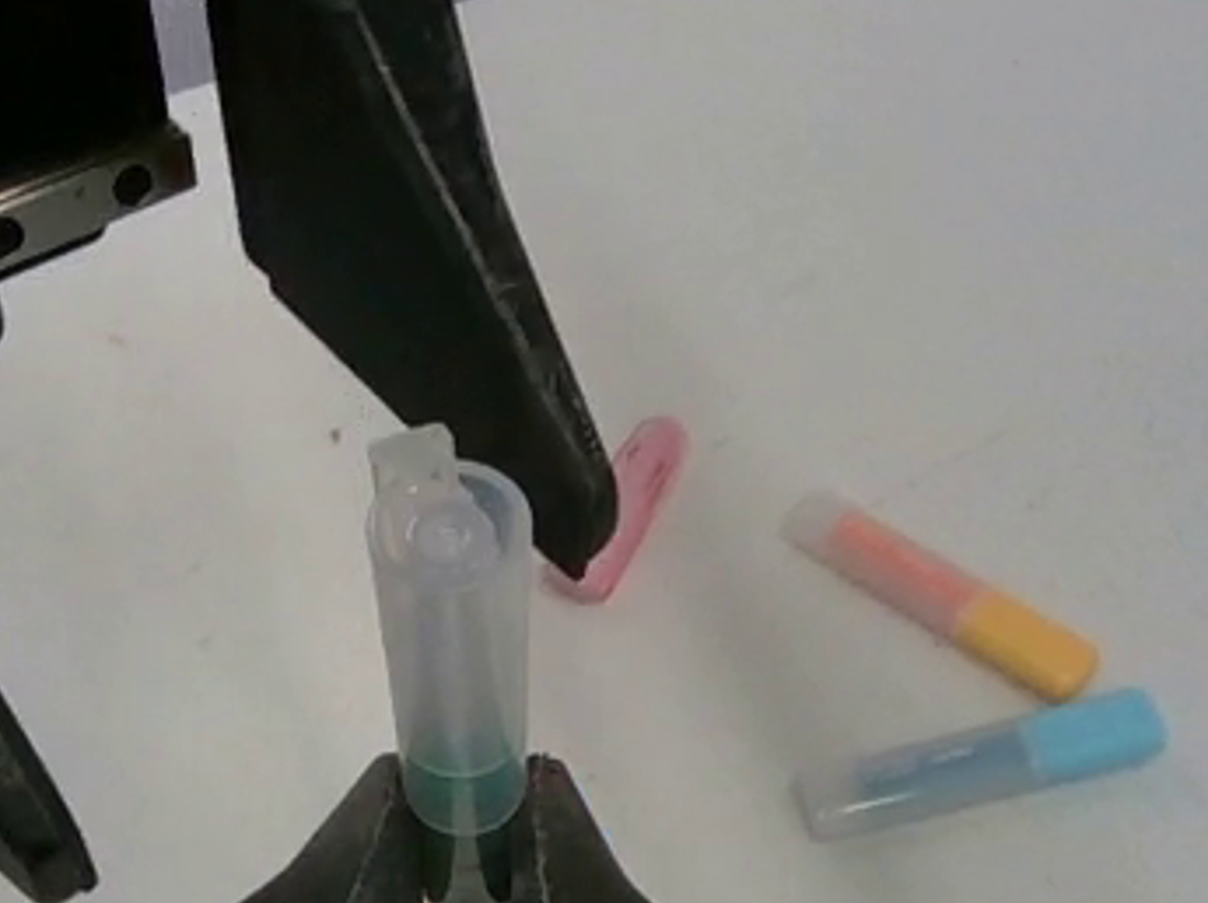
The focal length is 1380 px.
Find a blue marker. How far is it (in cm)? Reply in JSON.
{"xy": [1108, 733], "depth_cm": 44.1}
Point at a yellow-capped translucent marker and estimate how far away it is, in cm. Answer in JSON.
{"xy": [1045, 656], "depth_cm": 45.8}
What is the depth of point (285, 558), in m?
0.530
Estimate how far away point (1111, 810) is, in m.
0.444
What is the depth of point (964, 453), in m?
0.524
